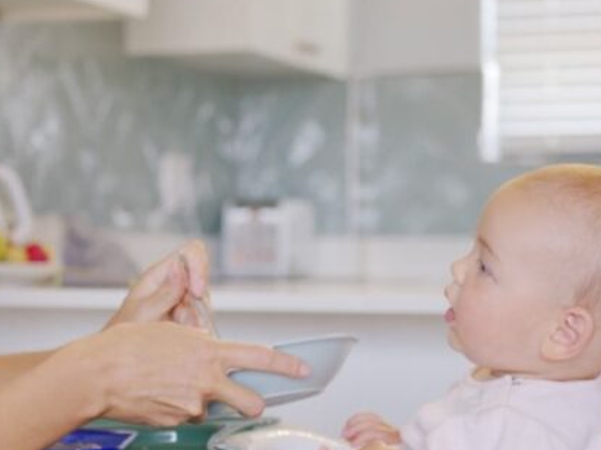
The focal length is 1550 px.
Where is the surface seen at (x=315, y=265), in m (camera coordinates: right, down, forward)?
(0.04, 0.11, 4.29)

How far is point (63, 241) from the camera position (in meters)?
3.18

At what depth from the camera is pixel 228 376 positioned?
4.10 ft

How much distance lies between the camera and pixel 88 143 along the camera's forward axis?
343 centimetres

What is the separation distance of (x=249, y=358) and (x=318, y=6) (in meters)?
2.82

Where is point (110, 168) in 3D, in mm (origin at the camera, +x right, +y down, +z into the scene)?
(-435, -129, 3528)

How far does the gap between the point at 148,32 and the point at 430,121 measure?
3.29 feet

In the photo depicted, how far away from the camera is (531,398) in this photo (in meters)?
1.26

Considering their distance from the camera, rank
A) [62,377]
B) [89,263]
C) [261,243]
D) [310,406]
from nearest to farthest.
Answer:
[62,377] → [310,406] → [89,263] → [261,243]

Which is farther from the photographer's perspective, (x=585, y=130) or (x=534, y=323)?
(x=585, y=130)

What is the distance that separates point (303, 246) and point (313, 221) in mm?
194

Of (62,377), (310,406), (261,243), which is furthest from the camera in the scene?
(261,243)

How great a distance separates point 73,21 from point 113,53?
23cm

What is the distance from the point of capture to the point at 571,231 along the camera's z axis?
127cm

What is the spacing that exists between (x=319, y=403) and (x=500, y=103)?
5.96 feet

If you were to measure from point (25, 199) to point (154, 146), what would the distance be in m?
0.97

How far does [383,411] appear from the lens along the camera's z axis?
2448 mm

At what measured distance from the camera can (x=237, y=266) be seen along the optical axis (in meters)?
3.95

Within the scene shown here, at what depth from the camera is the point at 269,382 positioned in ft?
4.21

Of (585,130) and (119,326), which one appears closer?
(119,326)

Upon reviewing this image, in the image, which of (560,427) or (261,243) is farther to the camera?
(261,243)

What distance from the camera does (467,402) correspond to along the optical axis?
4.30ft

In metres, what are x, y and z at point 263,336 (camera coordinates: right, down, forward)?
(-0.06, 0.18, 2.42)
